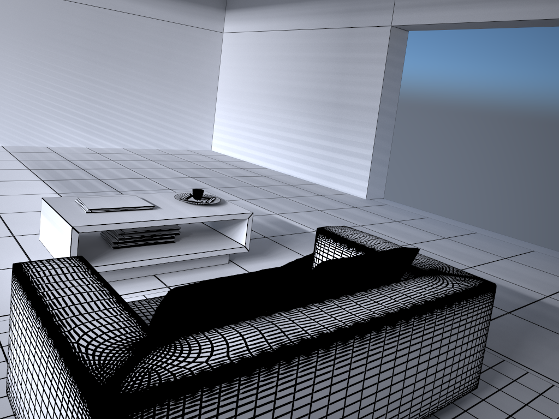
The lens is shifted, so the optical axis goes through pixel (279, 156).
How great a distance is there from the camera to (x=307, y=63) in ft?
23.5

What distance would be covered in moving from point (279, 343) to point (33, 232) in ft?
9.47

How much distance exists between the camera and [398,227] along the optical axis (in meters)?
4.98

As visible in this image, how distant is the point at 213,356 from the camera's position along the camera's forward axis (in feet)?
3.94

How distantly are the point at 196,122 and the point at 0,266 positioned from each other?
619 cm

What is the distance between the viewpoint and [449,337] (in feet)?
5.94

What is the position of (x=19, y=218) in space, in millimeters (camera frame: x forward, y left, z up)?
(3817, 2063, -496)

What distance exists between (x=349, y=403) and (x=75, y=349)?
32.8 inches

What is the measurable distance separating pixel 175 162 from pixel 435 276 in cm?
580

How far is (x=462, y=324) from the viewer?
1857 mm

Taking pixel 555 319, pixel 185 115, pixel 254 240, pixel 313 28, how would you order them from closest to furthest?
pixel 555 319
pixel 254 240
pixel 313 28
pixel 185 115

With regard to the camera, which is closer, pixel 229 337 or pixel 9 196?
pixel 229 337

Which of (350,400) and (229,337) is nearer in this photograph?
(229,337)

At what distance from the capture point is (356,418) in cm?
152

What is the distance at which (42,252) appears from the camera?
3180mm

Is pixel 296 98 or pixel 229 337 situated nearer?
pixel 229 337

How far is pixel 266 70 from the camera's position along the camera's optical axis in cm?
794

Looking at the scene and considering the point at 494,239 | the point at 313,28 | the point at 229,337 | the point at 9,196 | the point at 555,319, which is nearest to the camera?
the point at 229,337

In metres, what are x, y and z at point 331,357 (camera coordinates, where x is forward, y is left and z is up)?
(1.38, -0.15, -0.58)

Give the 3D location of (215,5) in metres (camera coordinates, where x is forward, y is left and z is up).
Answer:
(8.77, 1.16, 2.74)

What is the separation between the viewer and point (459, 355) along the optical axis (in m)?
1.89

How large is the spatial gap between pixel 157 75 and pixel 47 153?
92.1 inches

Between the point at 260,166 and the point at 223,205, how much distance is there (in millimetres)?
4595
